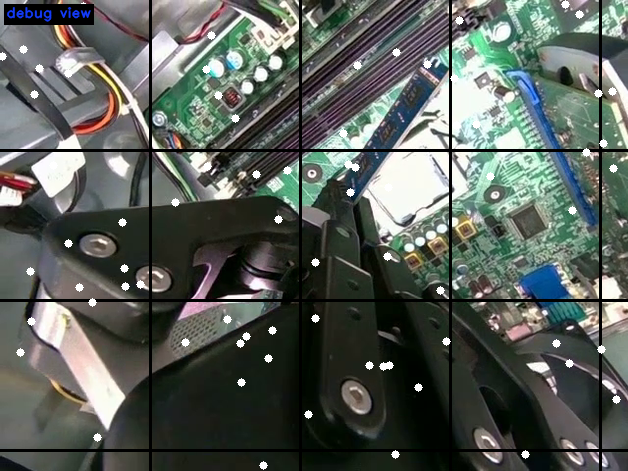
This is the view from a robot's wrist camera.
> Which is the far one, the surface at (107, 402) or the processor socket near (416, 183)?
The processor socket near (416, 183) is deeper.
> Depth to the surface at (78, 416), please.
The surface at (78, 416) sits about 199 mm away.
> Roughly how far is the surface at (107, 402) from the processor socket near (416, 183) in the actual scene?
approx 185 mm
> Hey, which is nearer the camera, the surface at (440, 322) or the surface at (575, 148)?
It looks like the surface at (440, 322) is nearer.
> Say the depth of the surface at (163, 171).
It's roughly 219 mm from the lens.
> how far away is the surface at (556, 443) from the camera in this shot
About 78 mm.
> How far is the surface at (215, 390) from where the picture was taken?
The surface at (215, 390) sits about 64 mm away.
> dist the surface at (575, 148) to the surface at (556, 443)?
Best guess: 148 mm.
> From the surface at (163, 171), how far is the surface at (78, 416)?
Estimated: 137 mm.
